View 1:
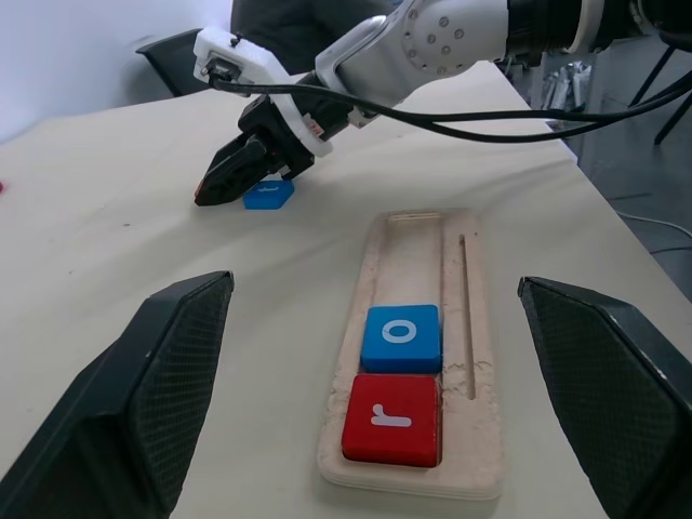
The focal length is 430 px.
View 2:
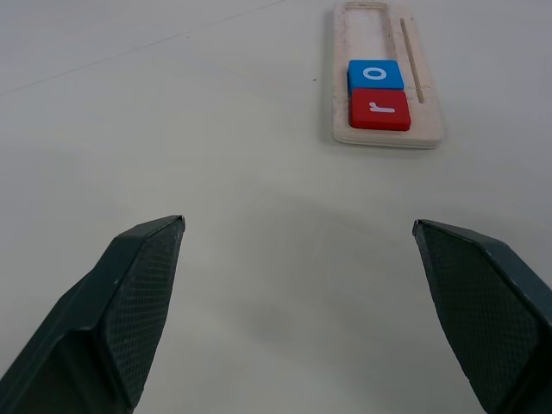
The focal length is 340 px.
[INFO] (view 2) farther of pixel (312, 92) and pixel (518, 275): Pixel (312, 92).
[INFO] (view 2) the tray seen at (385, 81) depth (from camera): 8 inches.
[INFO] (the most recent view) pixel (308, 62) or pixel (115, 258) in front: Pixel (115, 258).
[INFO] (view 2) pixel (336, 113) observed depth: 8 inches.
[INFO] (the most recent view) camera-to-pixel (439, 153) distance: 8 inches.
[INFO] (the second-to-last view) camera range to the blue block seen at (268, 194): 12 inches.
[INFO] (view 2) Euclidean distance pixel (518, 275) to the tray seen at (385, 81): 7 inches.
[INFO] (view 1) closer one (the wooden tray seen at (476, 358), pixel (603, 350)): Pixel (603, 350).
